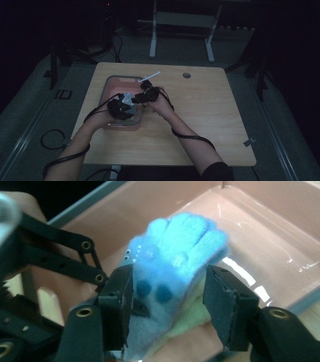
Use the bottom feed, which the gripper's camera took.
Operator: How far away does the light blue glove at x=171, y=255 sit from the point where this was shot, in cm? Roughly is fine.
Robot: 15 cm
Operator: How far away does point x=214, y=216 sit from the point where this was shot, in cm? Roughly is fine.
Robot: 25 cm
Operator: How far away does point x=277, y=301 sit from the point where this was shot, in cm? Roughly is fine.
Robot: 18 cm
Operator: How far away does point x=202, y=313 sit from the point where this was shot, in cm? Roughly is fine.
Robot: 16 cm
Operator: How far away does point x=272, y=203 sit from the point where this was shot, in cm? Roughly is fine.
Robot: 22 cm
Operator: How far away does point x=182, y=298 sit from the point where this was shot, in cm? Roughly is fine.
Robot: 13 cm
